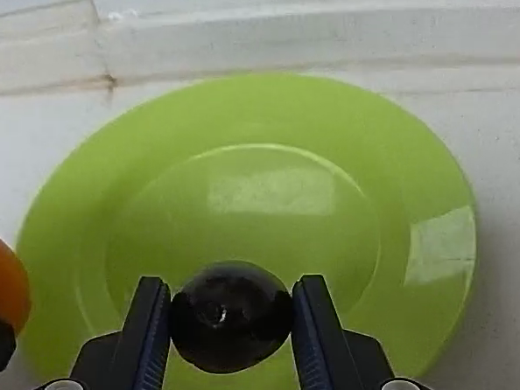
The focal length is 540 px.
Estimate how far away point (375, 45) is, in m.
0.330
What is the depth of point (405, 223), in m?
0.232
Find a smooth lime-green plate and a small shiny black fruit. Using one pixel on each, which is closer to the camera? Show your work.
Smooth lime-green plate: pixel (292, 174), depth ≈ 27.5 cm
Small shiny black fruit: pixel (229, 316), depth ≈ 10.9 cm
Compare the depths: 10.9 < 27.5
Closer to the camera: small shiny black fruit
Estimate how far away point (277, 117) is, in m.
0.299
